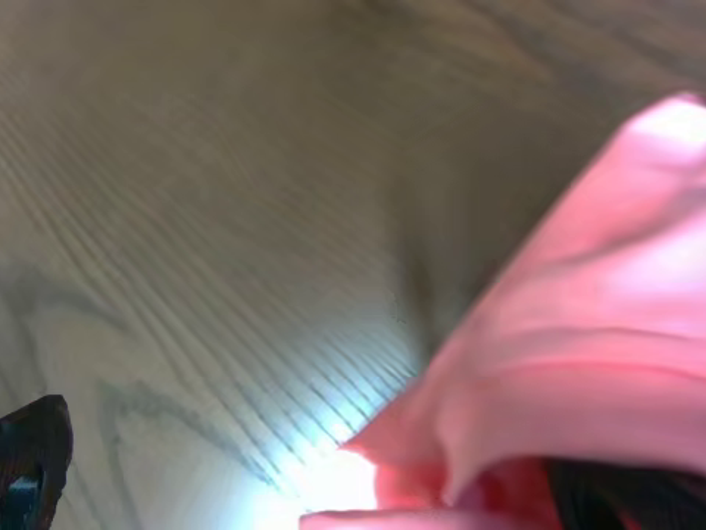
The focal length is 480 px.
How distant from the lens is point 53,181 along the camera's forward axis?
25.2cm

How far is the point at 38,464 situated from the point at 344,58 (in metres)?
0.18

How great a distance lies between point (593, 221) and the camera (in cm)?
14.7

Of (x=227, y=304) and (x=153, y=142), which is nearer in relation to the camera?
(x=227, y=304)

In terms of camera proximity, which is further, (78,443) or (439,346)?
(78,443)

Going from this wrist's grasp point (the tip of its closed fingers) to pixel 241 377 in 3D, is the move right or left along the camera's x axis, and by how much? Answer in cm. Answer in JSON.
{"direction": "left", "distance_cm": 3.8}

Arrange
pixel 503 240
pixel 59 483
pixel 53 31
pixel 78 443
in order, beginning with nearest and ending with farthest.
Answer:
pixel 59 483, pixel 503 240, pixel 78 443, pixel 53 31

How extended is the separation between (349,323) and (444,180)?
0.213ft

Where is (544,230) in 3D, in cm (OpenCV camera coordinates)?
(5.9, -1.1, 15.4)

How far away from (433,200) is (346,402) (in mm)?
83

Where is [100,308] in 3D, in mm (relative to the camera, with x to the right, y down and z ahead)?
(-127, 22, 229)

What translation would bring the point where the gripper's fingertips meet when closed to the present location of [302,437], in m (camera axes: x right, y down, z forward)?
(-0.011, 0.034, 0.092)

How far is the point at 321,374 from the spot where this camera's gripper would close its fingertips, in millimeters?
93

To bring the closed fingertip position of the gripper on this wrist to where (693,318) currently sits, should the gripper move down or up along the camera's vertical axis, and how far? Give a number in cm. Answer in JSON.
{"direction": "up", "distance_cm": 2.2}

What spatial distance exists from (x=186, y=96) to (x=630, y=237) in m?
0.20

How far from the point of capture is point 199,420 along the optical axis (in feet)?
0.67

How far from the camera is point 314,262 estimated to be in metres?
0.20

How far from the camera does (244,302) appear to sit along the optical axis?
20.3 centimetres

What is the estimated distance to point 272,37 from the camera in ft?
0.71

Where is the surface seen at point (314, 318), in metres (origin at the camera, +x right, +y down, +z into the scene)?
(-0.016, 0.022, 0.192)

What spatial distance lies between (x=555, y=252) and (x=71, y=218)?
0.767ft

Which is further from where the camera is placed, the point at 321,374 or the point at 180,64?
the point at 180,64

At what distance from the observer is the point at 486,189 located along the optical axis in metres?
0.18

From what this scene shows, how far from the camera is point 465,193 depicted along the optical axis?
0.18 m

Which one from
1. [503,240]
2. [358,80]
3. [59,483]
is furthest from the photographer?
[358,80]

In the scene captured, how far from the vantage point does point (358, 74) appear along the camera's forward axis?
199mm
